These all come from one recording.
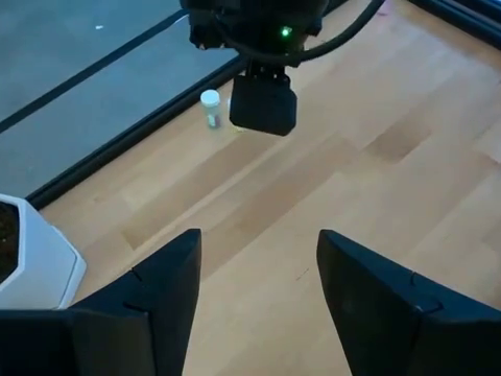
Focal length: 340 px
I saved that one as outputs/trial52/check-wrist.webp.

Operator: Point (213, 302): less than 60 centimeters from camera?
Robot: yes
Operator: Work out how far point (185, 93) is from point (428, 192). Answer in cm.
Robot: 39.2 centimeters
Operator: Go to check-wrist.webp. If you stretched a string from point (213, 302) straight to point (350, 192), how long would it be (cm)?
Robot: 23.8 centimeters
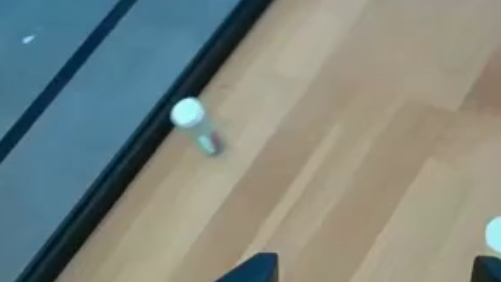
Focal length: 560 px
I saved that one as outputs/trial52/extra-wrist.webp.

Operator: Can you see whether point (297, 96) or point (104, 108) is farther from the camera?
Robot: point (104, 108)
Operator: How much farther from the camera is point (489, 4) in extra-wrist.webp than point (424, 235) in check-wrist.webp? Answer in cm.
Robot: 7.3 centimeters
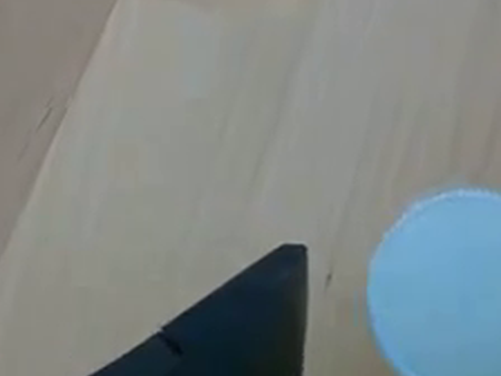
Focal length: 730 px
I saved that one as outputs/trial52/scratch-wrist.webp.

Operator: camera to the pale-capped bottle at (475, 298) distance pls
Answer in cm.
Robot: 8.2 centimeters
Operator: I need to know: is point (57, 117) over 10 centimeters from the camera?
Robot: yes
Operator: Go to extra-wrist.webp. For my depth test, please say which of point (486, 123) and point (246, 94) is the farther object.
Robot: point (246, 94)
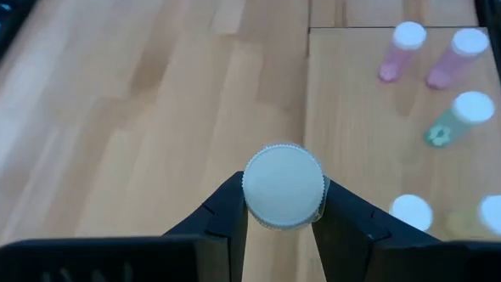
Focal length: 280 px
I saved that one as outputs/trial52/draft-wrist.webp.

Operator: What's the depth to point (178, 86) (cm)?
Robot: 38.9 centimeters
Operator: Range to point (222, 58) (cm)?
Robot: 39.8 centimeters
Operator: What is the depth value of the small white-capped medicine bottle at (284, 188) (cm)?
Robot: 9.0 centimeters
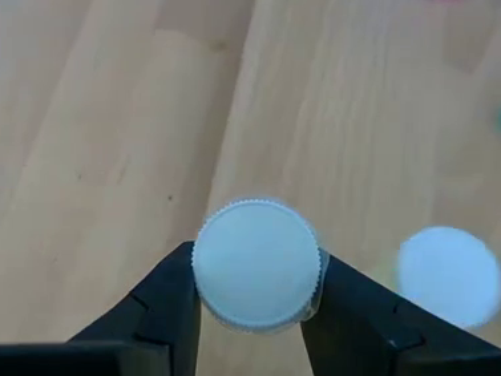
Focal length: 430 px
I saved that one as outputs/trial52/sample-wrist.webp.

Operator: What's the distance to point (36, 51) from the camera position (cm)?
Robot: 26.2 centimeters
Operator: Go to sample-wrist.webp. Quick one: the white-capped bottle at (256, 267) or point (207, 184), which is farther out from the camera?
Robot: point (207, 184)
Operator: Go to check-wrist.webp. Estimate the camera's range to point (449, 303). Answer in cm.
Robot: 6.5 centimeters
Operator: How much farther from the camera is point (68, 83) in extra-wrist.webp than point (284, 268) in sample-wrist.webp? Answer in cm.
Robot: 196.6 centimeters
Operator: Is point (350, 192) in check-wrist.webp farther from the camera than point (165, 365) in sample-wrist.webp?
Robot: yes
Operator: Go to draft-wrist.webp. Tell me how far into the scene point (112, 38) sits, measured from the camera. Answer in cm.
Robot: 44.5 centimeters
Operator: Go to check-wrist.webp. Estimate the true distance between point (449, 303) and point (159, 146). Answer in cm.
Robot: 50.4 centimeters
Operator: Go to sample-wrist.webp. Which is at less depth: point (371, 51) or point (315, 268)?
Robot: point (315, 268)
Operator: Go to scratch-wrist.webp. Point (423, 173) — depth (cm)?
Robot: 15.2 centimeters
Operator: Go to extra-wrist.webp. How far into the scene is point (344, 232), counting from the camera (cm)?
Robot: 45.8 centimeters
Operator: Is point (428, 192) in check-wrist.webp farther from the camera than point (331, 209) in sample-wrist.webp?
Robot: yes
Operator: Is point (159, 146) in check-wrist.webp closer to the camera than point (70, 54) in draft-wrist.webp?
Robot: no
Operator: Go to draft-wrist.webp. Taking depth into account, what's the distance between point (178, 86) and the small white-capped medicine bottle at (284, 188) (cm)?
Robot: 33.3 centimeters
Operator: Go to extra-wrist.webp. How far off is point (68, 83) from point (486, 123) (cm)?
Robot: 180.5 centimeters
